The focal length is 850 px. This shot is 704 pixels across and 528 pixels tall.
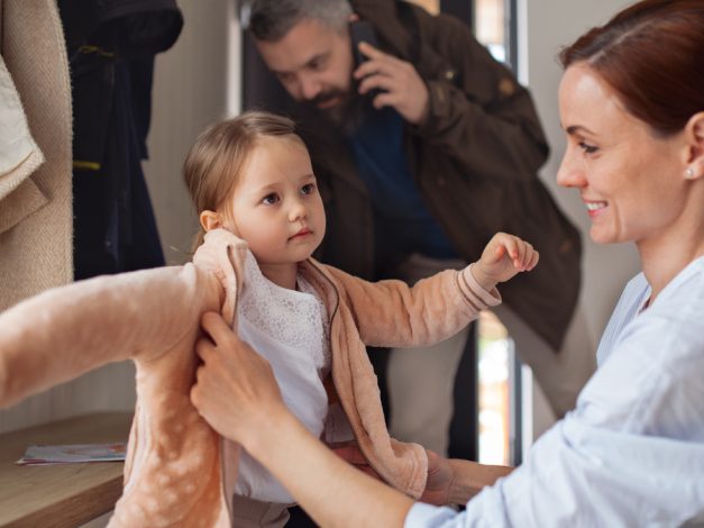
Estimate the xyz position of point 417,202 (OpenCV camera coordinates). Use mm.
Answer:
(216, -202, 2803)

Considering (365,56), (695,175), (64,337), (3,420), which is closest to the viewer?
(64,337)

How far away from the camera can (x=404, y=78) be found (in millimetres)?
2727

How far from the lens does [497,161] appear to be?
2.83 m

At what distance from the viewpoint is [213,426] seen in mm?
969

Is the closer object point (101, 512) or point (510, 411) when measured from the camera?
point (101, 512)

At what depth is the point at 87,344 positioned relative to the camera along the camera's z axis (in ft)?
2.56

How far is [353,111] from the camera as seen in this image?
2747 mm

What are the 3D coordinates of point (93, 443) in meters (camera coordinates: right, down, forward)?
(-0.52, 0.36, 1.75)

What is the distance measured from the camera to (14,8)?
4.91 feet

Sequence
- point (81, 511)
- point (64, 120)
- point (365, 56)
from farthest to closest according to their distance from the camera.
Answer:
point (365, 56) > point (64, 120) > point (81, 511)

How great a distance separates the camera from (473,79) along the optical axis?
2807 millimetres

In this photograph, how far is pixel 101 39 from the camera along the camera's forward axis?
1.79 m

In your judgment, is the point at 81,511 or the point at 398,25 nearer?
the point at 81,511

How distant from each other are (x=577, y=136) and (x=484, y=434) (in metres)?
2.00

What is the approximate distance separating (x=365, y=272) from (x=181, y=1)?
1.00m

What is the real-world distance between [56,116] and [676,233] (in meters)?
1.05

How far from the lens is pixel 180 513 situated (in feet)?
3.24

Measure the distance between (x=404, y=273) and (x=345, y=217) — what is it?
0.27m

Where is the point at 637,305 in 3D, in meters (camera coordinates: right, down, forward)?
(0.43, 0.06, 1.27)

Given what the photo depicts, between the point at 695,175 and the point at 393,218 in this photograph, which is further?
the point at 393,218

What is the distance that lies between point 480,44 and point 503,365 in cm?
109

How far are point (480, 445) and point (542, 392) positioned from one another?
28 centimetres
